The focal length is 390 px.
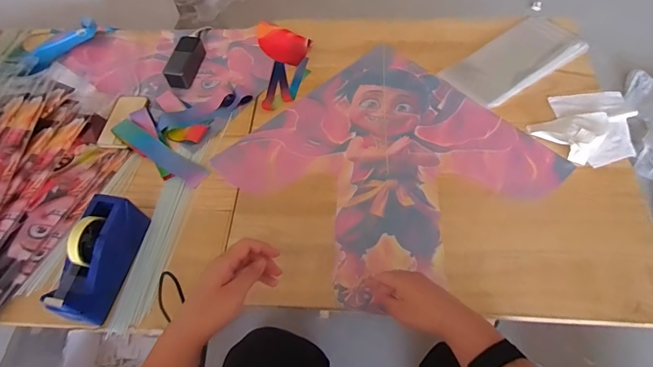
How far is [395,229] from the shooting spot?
73.0 centimetres

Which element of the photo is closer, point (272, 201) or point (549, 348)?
point (272, 201)

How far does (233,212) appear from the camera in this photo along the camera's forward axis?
30.15 inches

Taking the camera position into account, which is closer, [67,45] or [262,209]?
[262,209]

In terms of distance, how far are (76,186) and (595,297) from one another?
0.963 m

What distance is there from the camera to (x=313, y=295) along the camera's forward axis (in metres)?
0.666

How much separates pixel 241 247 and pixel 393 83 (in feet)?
1.932

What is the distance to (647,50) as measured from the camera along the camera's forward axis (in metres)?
1.610

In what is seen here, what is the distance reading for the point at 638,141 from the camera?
1.354 metres

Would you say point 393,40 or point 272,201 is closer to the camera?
point 272,201

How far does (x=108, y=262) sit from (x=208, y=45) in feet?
1.968

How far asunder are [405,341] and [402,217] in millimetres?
487

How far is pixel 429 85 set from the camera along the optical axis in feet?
2.992

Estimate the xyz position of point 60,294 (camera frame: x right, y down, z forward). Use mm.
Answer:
(-405, 169, 599)

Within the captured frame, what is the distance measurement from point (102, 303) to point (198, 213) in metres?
0.218

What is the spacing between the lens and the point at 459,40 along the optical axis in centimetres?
97.0

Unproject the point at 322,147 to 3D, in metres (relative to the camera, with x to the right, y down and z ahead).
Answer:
(-0.009, -0.077, 0.831)

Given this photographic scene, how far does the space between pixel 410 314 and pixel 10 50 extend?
1.150m

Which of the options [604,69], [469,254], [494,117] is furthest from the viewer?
[604,69]

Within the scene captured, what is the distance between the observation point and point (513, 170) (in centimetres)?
77.4

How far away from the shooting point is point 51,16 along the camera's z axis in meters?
1.242

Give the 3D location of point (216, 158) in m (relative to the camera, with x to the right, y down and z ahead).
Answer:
(-0.232, -0.053, 0.835)

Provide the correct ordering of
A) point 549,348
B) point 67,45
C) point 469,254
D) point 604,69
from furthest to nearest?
point 604,69 → point 549,348 → point 67,45 → point 469,254
